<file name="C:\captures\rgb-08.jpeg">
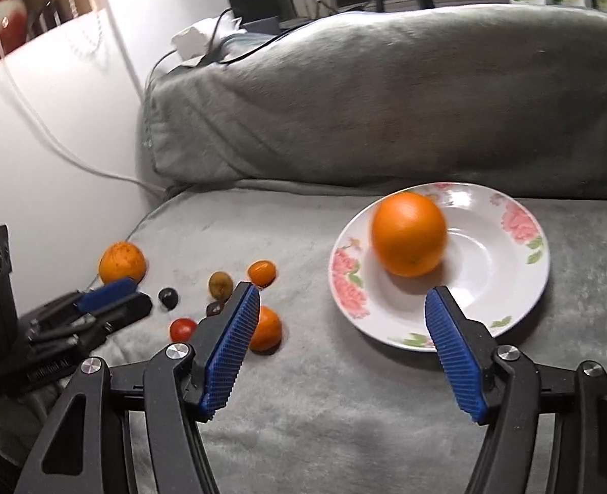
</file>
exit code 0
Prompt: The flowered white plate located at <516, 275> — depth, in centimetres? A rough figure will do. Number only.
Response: 20

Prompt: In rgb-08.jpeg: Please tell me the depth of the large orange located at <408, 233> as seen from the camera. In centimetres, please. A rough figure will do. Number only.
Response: 21

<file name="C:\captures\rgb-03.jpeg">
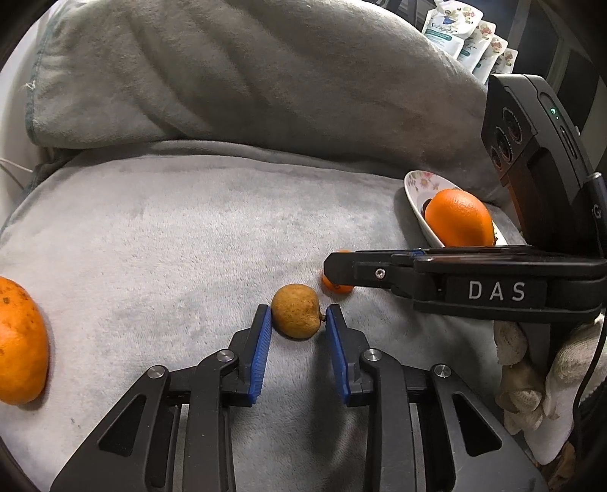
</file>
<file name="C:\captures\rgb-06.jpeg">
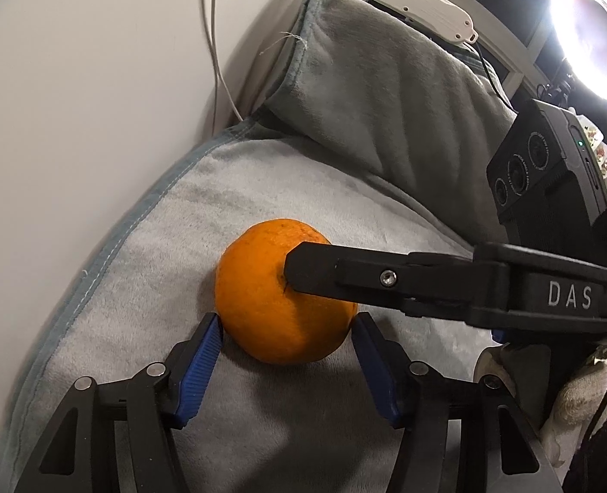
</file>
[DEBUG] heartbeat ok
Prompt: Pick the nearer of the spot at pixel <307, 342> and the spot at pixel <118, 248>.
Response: spot at pixel <307, 342>

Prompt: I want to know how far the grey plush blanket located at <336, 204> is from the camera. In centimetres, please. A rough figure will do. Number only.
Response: 24

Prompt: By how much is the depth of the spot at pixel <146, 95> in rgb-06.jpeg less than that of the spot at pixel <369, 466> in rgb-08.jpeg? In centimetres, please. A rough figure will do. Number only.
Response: 5

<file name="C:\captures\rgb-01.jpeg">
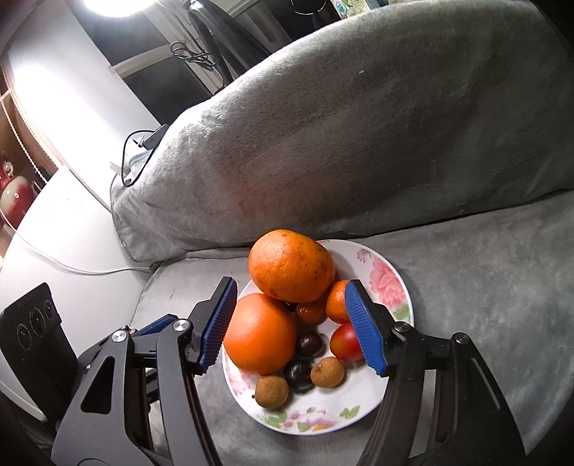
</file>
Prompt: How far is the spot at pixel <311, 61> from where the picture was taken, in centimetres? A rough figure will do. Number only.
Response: 11

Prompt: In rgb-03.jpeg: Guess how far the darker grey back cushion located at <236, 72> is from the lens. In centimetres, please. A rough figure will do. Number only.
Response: 15

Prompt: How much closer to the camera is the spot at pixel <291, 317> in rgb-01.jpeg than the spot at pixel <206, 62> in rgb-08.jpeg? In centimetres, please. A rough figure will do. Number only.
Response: 23

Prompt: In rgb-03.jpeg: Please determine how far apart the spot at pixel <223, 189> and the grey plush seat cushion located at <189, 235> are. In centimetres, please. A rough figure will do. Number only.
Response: 5

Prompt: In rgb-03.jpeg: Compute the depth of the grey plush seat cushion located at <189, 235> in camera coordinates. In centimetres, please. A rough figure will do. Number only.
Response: 14

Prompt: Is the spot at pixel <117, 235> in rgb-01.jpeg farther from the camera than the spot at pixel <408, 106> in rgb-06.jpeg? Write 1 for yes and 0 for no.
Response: 1

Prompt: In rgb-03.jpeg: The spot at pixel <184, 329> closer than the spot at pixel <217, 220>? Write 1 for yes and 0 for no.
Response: 1

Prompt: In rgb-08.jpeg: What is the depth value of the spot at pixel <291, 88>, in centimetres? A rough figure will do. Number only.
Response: 30

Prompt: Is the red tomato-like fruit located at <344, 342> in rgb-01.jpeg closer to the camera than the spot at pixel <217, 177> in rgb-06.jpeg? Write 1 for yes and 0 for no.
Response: 1

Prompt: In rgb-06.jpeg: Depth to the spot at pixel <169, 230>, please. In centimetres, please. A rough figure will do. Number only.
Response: 15

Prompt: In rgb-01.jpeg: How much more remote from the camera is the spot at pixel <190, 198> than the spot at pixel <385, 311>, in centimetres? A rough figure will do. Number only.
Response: 16

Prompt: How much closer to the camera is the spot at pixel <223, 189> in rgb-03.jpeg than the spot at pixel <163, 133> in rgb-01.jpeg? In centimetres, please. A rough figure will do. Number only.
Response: 16

